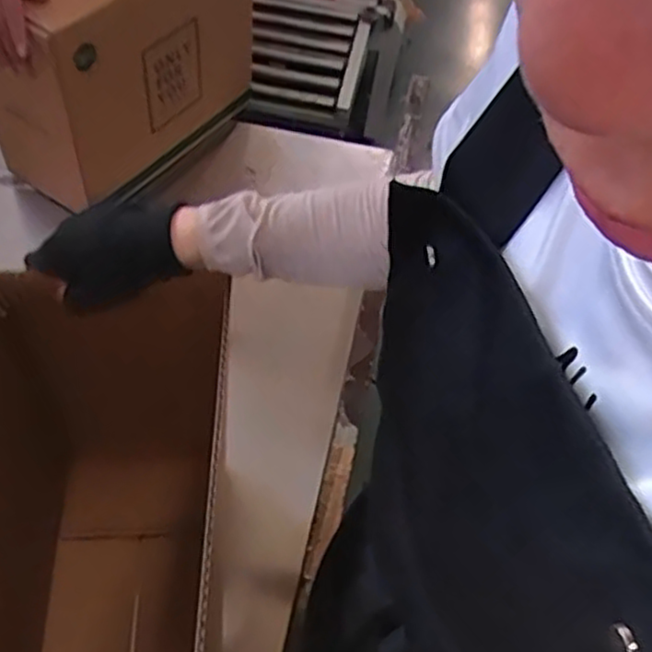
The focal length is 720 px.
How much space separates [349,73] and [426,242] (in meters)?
1.819

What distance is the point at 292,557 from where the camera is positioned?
1023 millimetres

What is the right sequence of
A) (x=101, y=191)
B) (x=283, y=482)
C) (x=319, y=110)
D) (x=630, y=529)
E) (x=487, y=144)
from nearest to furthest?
(x=630, y=529)
(x=487, y=144)
(x=283, y=482)
(x=101, y=191)
(x=319, y=110)

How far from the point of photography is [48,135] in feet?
3.639

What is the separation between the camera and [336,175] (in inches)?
49.53

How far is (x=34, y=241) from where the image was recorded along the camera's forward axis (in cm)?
126.7

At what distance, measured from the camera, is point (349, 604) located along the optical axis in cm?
45.9

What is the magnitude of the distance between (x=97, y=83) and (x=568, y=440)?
3.142 ft

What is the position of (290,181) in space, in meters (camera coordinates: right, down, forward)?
(-0.065, -0.254, 1.281)

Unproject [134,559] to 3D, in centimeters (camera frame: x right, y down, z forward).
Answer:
(-23.1, 28.2, 83.7)

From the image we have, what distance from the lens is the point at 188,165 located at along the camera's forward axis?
131.2cm

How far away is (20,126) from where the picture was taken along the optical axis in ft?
3.534

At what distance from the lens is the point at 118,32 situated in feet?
3.299

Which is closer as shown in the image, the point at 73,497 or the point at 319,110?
the point at 73,497

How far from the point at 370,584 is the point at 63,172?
973 millimetres

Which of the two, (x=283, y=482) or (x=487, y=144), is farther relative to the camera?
(x=283, y=482)

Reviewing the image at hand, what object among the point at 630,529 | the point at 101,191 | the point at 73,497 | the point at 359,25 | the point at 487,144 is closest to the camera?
the point at 630,529

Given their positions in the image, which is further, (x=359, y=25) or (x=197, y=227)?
(x=359, y=25)

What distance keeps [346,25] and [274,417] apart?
150.9cm

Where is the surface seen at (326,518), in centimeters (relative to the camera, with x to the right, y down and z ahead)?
(0.0, 19.5, 71.8)

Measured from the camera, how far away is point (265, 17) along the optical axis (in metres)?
2.011

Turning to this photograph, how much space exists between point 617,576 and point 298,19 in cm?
210.7

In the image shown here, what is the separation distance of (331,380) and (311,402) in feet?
0.148
